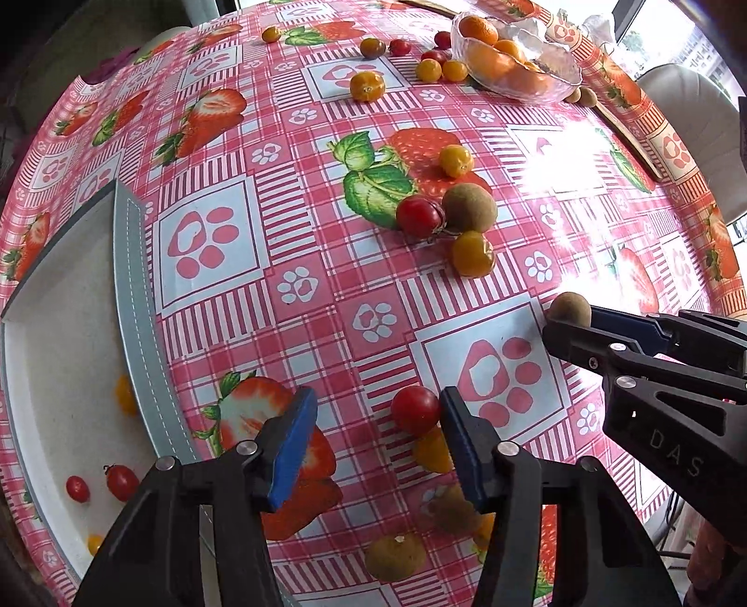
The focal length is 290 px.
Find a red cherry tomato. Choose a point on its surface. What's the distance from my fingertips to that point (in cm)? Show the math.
Where the fingertips would meet: pixel (375, 393), depth ≈ 13.1 cm
Red cherry tomato: pixel (416, 409), depth ≈ 10.9 cm
Ahead = object depth - fingertip depth = 10.9 - 13.1 = -2.2 cm
Right of the fingertips ≈ 1.6 cm
Down from the fingertips ≈ 0.1 cm
Distance = sqrt(ahead^2 + right^2 + down^2) = sqrt((-2.2)^2 + 1.6^2 + 0.1^2) = 2.7 cm
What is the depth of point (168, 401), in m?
0.105
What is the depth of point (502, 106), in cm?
17.0
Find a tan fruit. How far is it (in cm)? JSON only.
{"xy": [392, 557], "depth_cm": 9.1}
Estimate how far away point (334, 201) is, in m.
0.142
